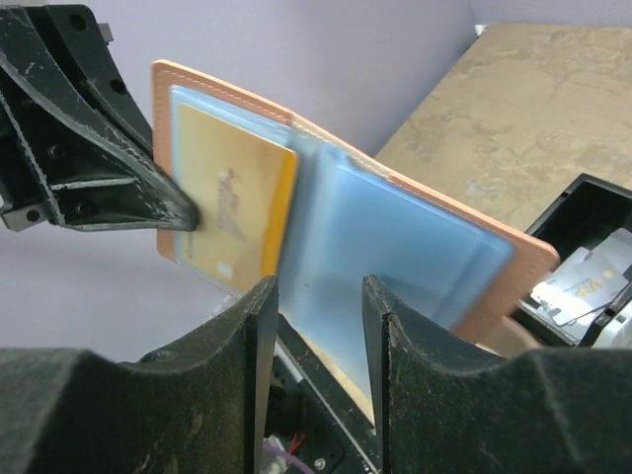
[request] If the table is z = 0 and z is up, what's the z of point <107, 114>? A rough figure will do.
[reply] Its height is 462 millimetres.
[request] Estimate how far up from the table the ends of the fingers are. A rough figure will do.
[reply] I'd estimate 393 millimetres.
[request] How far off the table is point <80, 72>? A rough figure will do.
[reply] It's 479 millimetres up.
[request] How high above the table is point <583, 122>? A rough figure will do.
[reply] Its height is 0 millimetres.
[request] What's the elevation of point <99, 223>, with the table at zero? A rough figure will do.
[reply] It's 435 millimetres up.
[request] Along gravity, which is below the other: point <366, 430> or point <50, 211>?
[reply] Point <366, 430> is lower.
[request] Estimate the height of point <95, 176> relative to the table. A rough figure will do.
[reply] It's 449 millimetres up.
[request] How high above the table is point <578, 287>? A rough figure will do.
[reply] Its height is 19 millimetres.
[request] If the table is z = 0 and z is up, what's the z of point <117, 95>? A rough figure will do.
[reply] Its height is 463 millimetres.
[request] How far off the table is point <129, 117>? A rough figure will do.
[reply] Its height is 455 millimetres.
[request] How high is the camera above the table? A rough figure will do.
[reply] The camera is at 503 millimetres.
